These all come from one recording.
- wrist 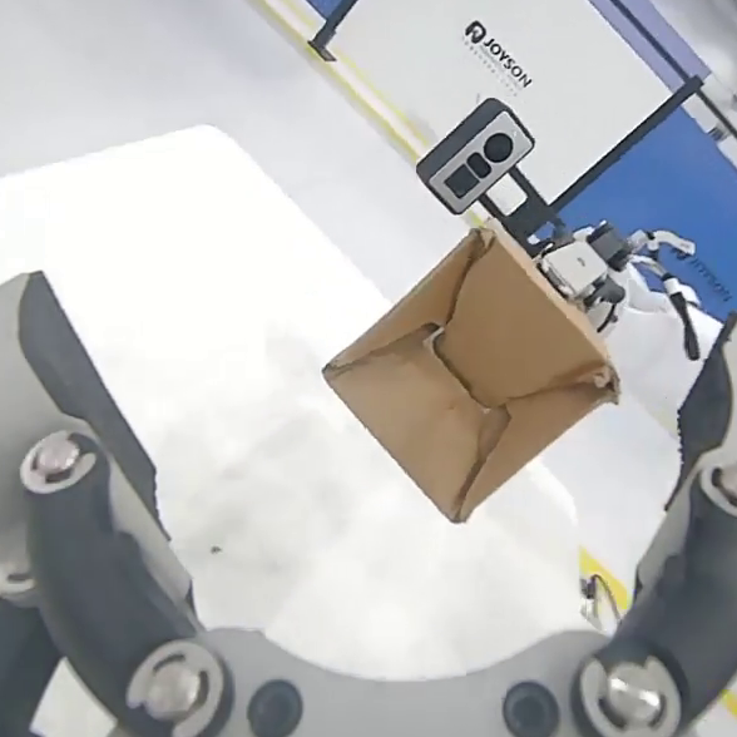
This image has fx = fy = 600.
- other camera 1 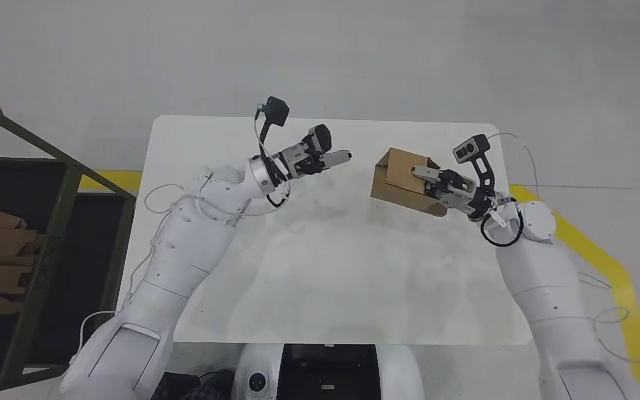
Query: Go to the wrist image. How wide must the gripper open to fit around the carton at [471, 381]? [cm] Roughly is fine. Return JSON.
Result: {"answer_cm": 9}
